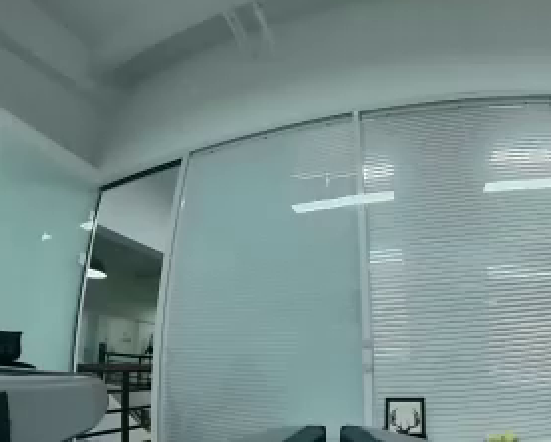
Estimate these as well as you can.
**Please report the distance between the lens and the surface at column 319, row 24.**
2.11 metres

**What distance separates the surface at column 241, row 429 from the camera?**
1.19 metres

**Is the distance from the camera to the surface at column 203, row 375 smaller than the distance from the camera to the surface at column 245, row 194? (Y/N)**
Y

